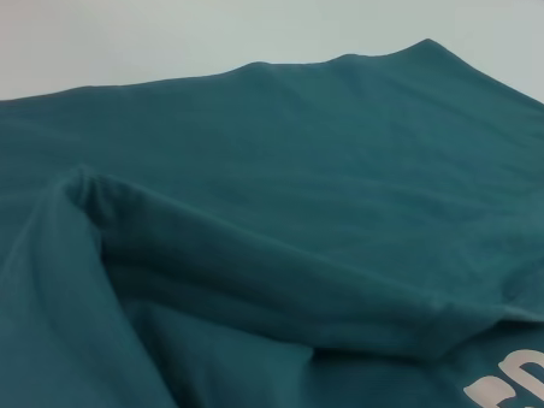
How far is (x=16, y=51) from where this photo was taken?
0.550 metres

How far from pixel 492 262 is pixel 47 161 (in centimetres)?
25.4

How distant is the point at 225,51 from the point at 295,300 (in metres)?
0.368

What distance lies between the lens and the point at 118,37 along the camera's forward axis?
0.608 m

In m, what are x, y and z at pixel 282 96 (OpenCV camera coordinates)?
(0.007, -0.077, 0.534)

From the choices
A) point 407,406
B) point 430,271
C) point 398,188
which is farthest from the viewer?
point 398,188

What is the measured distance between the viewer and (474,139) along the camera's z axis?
53.5 centimetres

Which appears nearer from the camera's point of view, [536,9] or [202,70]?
[202,70]

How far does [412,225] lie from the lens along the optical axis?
423mm

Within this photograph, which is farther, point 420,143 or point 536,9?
point 536,9

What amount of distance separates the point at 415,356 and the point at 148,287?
12.2 centimetres

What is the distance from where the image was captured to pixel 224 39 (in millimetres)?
648

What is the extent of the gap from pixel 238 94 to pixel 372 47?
21.6cm

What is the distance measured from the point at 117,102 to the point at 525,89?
1.208 ft

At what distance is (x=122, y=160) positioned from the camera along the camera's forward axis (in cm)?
43.0

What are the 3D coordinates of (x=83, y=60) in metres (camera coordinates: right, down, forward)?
(-0.141, -0.107, 0.555)

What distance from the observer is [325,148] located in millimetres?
484

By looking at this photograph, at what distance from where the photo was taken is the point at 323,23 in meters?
0.730

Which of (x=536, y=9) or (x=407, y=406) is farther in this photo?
(x=536, y=9)

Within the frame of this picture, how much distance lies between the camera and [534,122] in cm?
58.4

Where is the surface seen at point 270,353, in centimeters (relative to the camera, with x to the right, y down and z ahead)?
(-0.1, 6.0, 29.0)

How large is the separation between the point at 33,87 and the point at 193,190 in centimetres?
16.3

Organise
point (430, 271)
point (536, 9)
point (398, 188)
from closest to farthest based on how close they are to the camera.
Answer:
point (430, 271) < point (398, 188) < point (536, 9)
